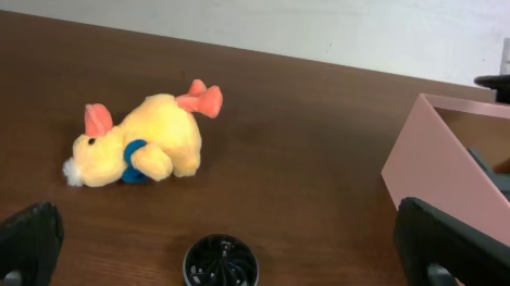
Along the image's horizontal, which way should someone push the black disc at pixel 221,265 to move it toward the yellow plush toy at pixel 134,151, left or right? -> left
To push the black disc at pixel 221,265 away from the yellow plush toy at pixel 134,151, which side of the black disc at pixel 221,265 does my hand go on, right or left, from the camera's view? -> left
Suppose the wrist-camera picture is spun 180 degrees. Of the yellow plush toy at pixel 134,151 or the black disc at pixel 221,265, which ends up closer to the image's bottom? -> the yellow plush toy
